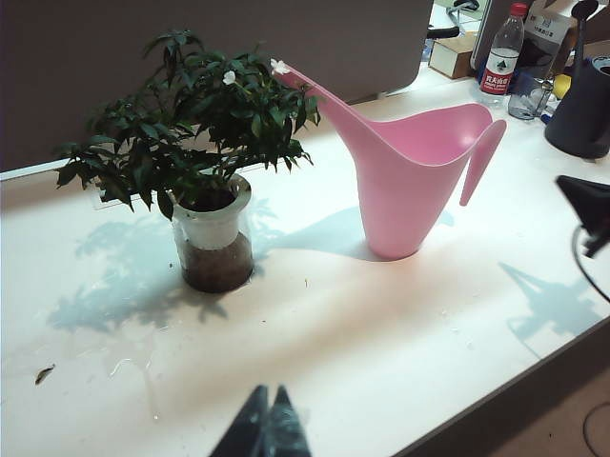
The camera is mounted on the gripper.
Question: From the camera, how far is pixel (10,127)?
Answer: Its depth is about 71 cm.

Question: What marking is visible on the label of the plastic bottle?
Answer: The label is red with white lettering.

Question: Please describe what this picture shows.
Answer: The picture shows a white table with a leafy potted plant bearing small white flowers beside a pink watering can, with a bottle, boxes and a dark vessel in the background.

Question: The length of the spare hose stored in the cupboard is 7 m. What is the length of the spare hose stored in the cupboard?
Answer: The spare hose stored in the cupboard is 7 m long.

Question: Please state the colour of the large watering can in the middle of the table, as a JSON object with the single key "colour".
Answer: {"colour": "pink"}

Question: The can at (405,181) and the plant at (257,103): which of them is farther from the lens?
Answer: That would be the can.

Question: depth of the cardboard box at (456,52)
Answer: 120 cm from the camera.

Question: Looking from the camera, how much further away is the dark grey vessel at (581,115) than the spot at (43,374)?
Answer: Around 41 cm, I think.

